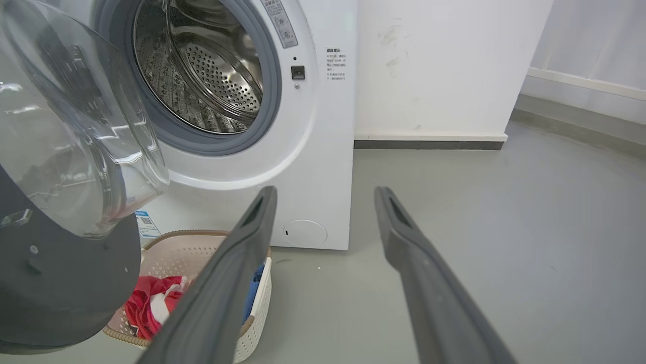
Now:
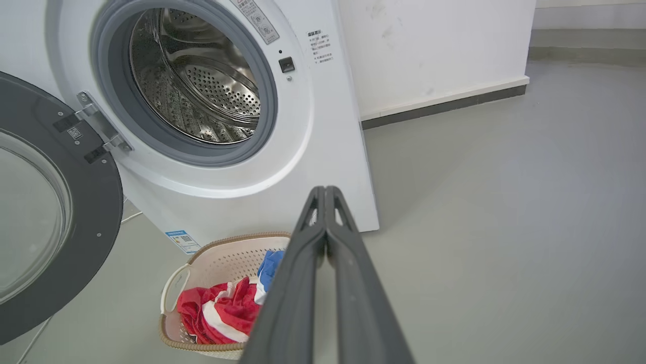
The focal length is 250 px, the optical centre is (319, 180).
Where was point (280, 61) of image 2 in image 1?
[292, 68]
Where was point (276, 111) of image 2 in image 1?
[275, 113]
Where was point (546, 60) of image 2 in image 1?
[524, 124]
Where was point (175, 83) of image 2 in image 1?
[172, 58]
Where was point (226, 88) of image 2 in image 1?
[224, 75]
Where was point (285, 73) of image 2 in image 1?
[295, 80]
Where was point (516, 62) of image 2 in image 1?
[498, 120]
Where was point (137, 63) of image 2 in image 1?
[140, 29]
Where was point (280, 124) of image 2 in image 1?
[276, 127]
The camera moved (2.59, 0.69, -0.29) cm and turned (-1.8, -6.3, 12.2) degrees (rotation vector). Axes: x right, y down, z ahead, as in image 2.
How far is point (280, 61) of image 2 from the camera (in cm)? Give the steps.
In image 1: (292, 68)
Lens distortion: small
Corrected for the turn = (292, 68) rotated by (1.8, 6.3, -12.2) degrees = (295, 65)
Shift in x = 295 − 280 = 15 px
Pixels from centre = 295 − 319 = -24 px
Depth = (focal length × move right − pixels from centre × move ahead) / shift = (250 × 2.59 − (-24) × (-0.29)) / 15 = (647.5 − 6.96) / 15 = 640.54 / 15 = 42.7 cm
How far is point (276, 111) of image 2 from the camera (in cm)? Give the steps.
In image 1: (275, 113)
Lens distortion: small
Corrected for the turn = (275, 113) rotated by (1.8, 6.3, -12.2) degrees = (289, 114)
Shift in x = 289 − 276 = 13 px
Pixels from centre = 289 − 319 = -30 px
Depth = (focal length × move right − pixels from centre × move ahead) / shift = (250 × 2.59 − (-30) × (-0.29)) / 13 = (647.5 − 8.7) / 13 = 638.8 / 13 = 49.1 cm
